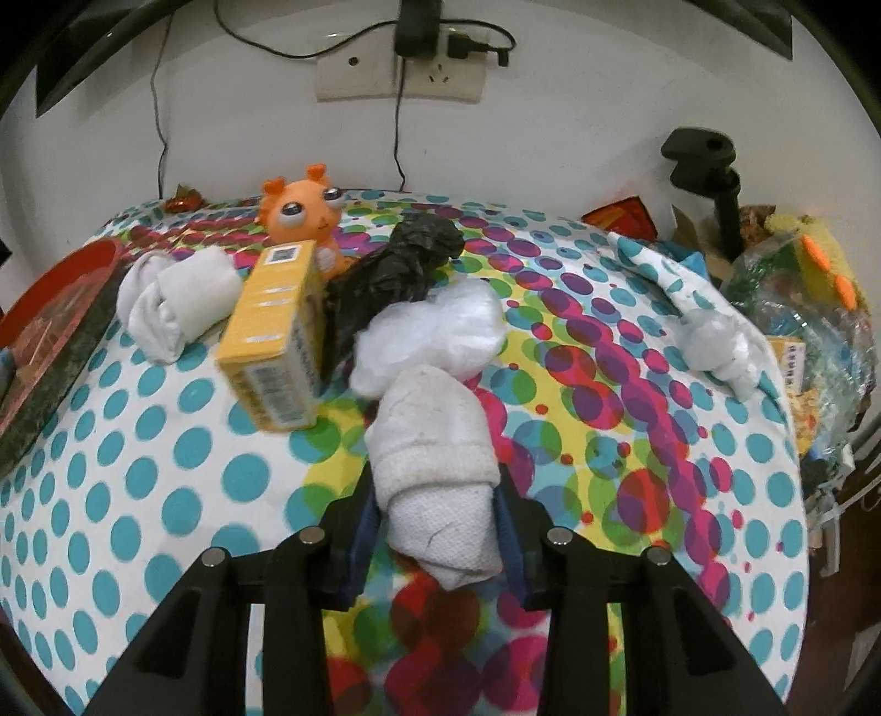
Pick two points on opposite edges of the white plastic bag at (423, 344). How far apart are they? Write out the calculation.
Real size: about 7.8 cm
Opposite edges: (349, 379), (502, 308)
Size in pixels = sqrt((502 - 349)^2 + (379 - 308)^2) = 169 px
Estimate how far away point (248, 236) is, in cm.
27.0
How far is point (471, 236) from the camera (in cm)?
27.6
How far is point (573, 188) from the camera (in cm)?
30.3
